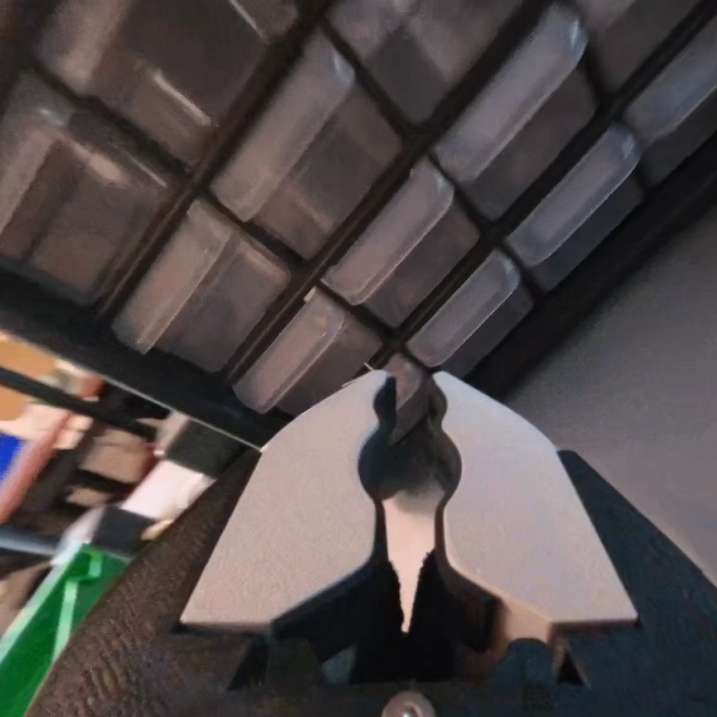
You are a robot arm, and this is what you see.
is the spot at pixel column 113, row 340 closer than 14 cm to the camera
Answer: nope
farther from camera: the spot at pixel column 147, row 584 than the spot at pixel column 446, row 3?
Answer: nope
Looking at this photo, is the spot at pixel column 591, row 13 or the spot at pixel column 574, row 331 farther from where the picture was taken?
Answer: spot at pixel column 574, row 331
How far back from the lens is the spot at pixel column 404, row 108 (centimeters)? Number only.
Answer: 15.7
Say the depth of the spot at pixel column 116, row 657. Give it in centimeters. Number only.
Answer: 5.9
